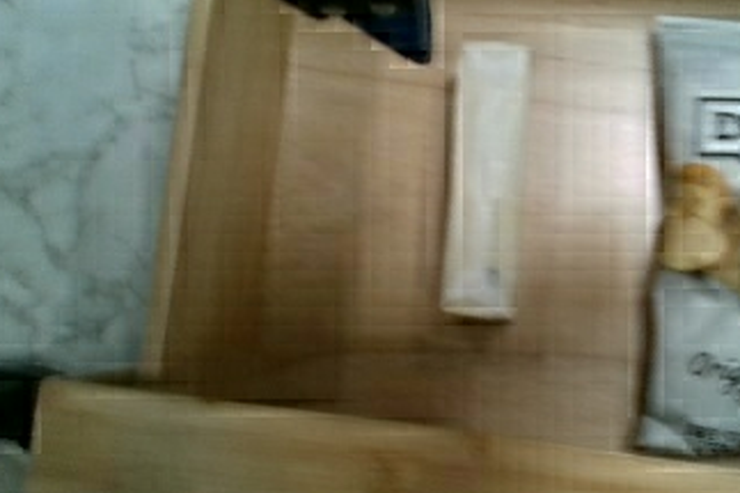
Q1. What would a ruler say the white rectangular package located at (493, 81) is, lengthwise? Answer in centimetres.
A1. 11.9 cm.

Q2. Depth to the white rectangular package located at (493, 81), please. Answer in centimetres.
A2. 30.3 cm.

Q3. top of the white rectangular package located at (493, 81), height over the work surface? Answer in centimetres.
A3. 5.9 cm.

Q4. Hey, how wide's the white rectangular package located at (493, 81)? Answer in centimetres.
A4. 2.9 cm.

